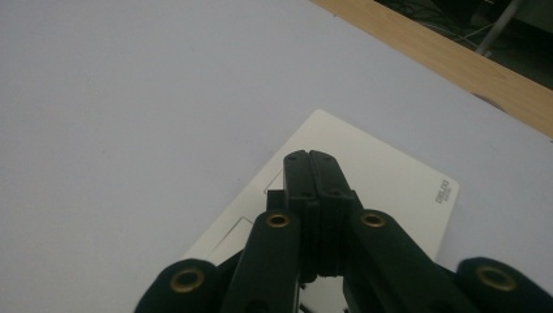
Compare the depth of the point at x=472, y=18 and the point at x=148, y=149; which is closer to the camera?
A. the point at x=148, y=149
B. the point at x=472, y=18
A. the point at x=148, y=149
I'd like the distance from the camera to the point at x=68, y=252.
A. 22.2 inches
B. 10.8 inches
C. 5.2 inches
C. 5.2 inches
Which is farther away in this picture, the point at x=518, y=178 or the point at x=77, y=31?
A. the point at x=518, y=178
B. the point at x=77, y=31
B. the point at x=77, y=31
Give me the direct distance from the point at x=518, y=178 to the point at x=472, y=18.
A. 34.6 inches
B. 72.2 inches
B. 72.2 inches
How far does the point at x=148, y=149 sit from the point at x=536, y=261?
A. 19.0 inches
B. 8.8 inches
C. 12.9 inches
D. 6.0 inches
B. 8.8 inches
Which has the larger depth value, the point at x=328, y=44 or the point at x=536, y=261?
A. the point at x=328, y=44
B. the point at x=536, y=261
A. the point at x=328, y=44
